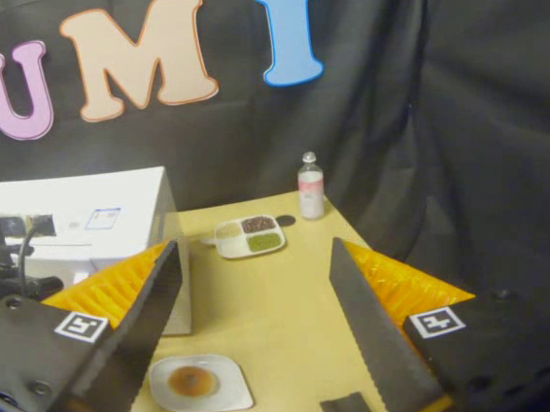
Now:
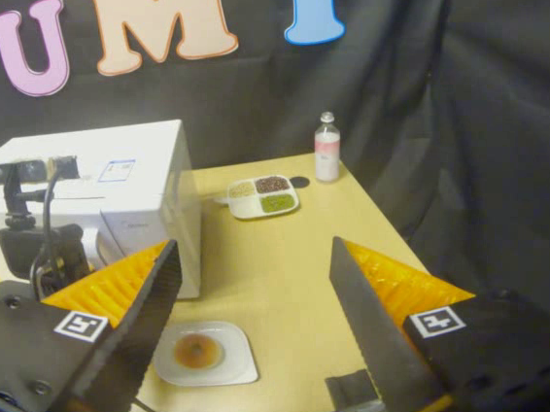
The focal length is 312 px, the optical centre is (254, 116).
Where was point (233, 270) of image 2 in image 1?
[223, 307]
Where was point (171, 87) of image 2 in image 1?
[154, 133]
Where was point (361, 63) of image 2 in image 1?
[342, 101]
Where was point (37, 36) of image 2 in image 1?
[21, 80]
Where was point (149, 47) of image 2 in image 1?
[130, 93]
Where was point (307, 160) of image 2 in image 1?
[292, 199]
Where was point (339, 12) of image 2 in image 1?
[317, 51]
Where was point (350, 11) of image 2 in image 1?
[328, 49]
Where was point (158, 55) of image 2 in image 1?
[140, 102]
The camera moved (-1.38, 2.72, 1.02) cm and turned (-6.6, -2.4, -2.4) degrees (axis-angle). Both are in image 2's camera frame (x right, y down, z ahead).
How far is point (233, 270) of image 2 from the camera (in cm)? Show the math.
Match in image 1: (223, 307)
Lens distortion: too large to triangulate
Depth ≈ 48.7 cm
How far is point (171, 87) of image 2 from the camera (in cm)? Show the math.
Match in image 1: (154, 133)
Lens distortion: small
With the camera's turn undone = (154, 133) rotated by (6.6, 2.4, 2.4) degrees = (168, 93)
Disparity in y = 93 − 87 = 6 px, too small to triangulate
Depth ≈ 76.1 cm
